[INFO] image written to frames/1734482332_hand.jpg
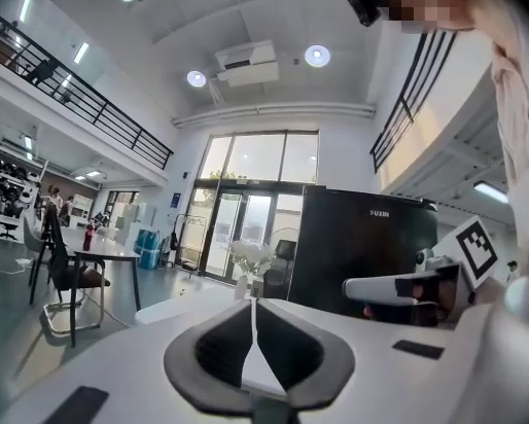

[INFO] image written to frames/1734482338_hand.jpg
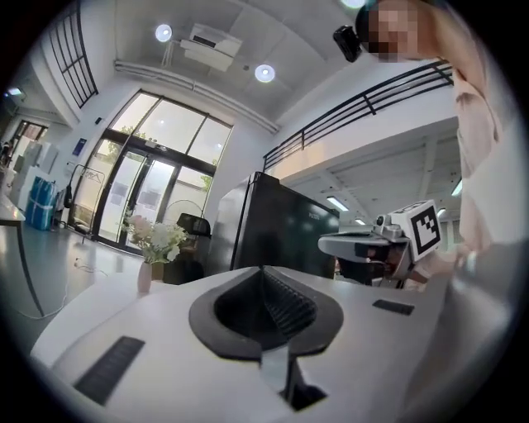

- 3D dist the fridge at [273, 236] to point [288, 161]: 2.7 m
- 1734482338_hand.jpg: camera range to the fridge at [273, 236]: 0.3 m
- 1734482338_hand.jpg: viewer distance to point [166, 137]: 2.7 m
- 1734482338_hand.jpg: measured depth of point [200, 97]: 3.0 m
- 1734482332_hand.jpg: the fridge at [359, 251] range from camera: 0.4 m
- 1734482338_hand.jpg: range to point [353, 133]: 1.5 m
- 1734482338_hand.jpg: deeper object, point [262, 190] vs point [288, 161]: point [288, 161]
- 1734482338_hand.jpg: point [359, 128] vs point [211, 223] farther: point [211, 223]
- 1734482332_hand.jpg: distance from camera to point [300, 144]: 4.3 m
